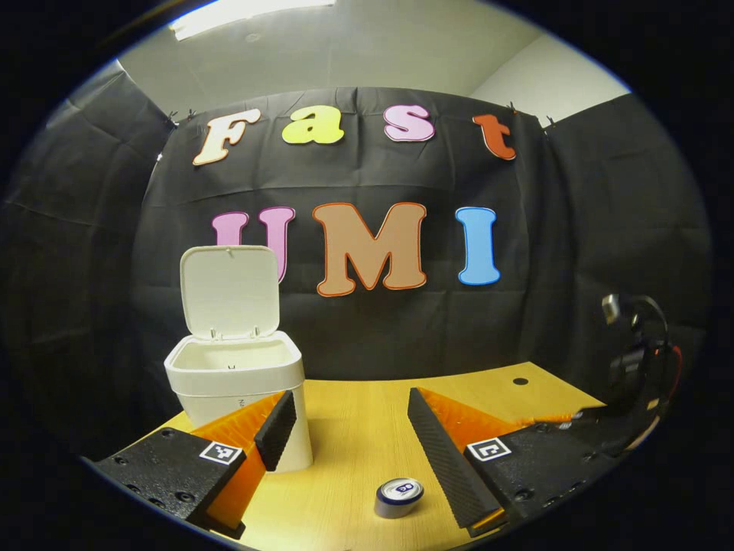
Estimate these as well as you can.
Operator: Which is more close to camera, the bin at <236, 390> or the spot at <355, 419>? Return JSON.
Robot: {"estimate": "bin at <236, 390>"}
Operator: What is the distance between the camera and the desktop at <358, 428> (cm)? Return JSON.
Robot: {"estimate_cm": 44.8}
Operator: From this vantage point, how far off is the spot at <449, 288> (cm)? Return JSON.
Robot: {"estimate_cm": 69.7}
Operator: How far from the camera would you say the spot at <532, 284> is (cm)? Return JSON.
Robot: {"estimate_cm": 66.5}
